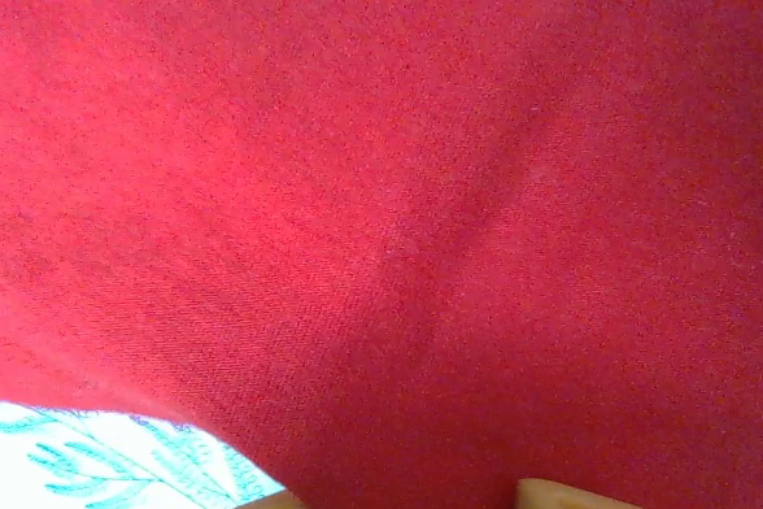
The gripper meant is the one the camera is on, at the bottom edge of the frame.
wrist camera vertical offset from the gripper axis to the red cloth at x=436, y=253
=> Up 42 millimetres.
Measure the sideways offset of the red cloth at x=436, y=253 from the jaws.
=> Right 2 millimetres.
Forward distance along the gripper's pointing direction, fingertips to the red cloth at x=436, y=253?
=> 19 millimetres.
